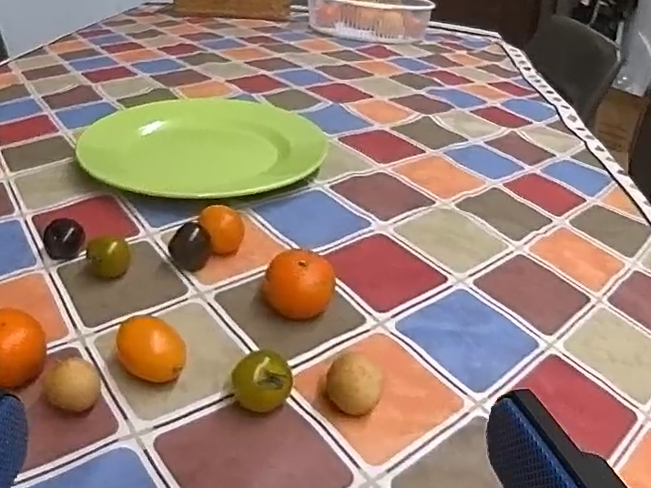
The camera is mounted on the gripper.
Query: What does the tan fruit at pixel (352, 380) measure across? Round it.
Result: 0.03m
Query: Report the depth value at the green plate. Round it.
Result: 0.51m
Query: Tell me which of the white basket and the tan fruit at pixel (352, 380) sits nearer to the lens.
Result: The tan fruit
Query: dist the white basket at pixel (363, 15) to the tan fruit at pixel (352, 380)? Round it.
Result: 0.85m
